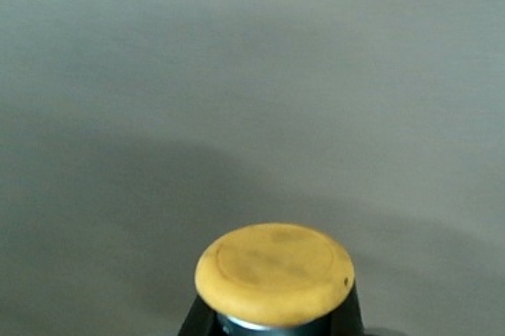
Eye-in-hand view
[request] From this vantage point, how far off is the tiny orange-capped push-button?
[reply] Approx. 12.4cm.
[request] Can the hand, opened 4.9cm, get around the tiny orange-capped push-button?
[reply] Yep.
